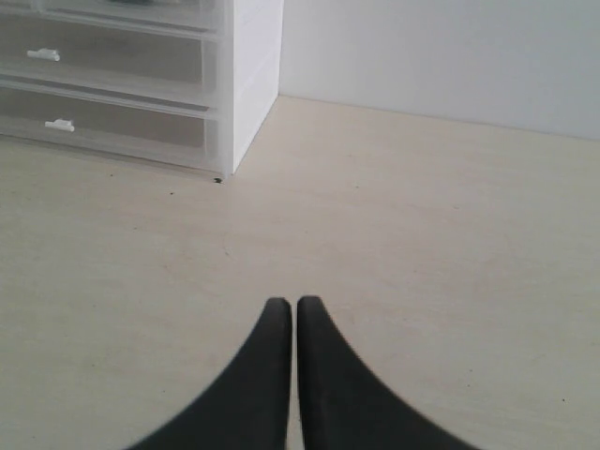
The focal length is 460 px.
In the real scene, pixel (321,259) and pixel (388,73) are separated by 33.5 cm, point to point.
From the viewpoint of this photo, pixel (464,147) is 60.5 cm away.
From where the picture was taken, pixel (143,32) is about 41.6 cm away.
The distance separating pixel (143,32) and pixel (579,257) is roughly 45.2 cm.
